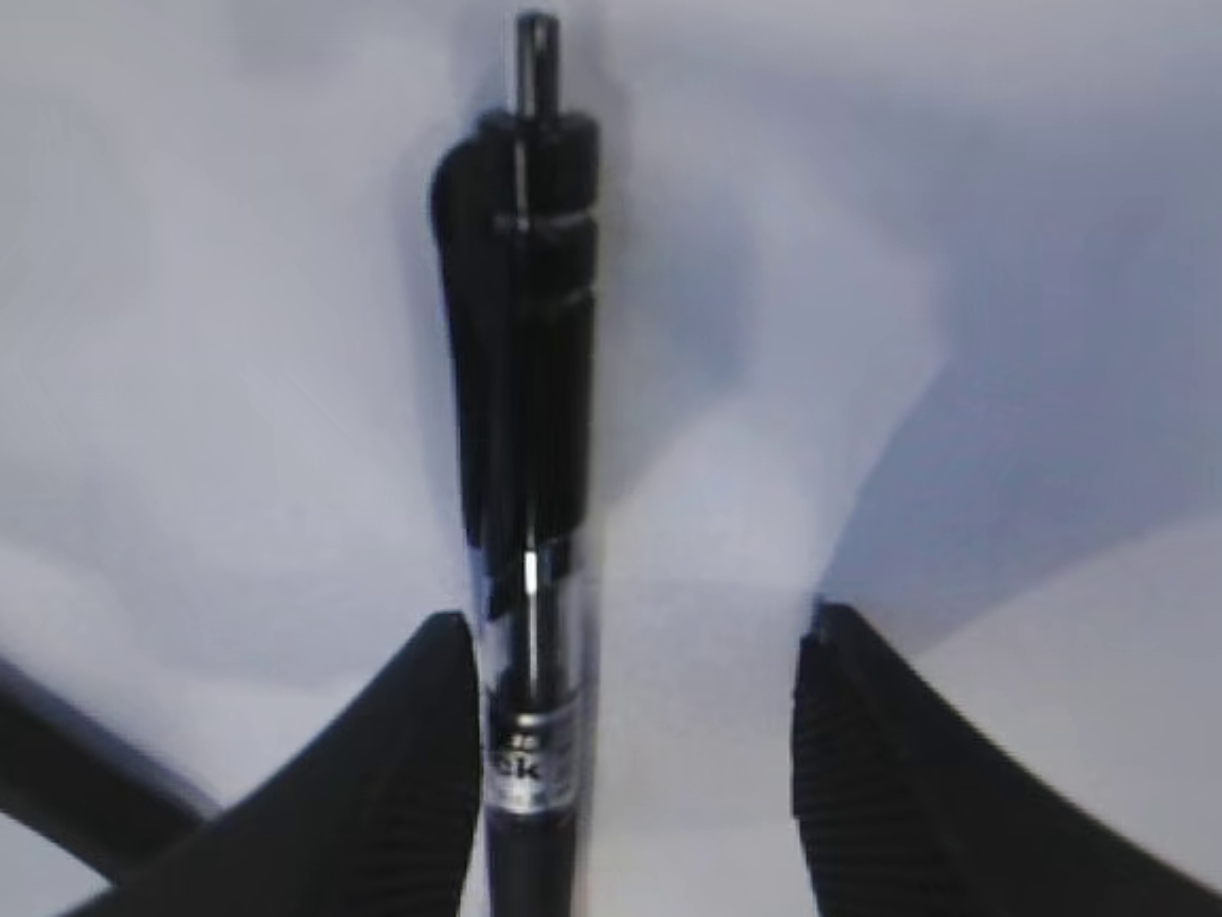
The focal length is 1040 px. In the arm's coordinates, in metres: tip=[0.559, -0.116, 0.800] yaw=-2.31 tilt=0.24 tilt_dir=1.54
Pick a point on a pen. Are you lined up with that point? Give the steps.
Pen: at (514, 189)
Where the gripper would land: (633, 616)
Gap right in the picture ≈ -0.011 m
Gap up in the picture ≈ 0.054 m
Picture right, in the arm's axes = (cos(yaw), sin(yaw)) = (cos(-2.31), sin(-2.31)) = (-0.674, -0.739)
Picture up, in the arm's axes = (-sin(yaw), cos(yaw)) = (0.739, -0.674)
Move = gap right · picture right + gap up · picture up = -0.011 · (-0.674, -0.739) + 0.054 · (0.739, -0.674) = (0.047, -0.028) m
New position = tip + move = (0.559, -0.116) + (0.047, -0.028) = (0.606, -0.144) m
Distance to move = √(0.047² + (-0.028)²) = 0.055 m
Lined up (within 0.02 m)? 0.055 ≥ 0.02, so no
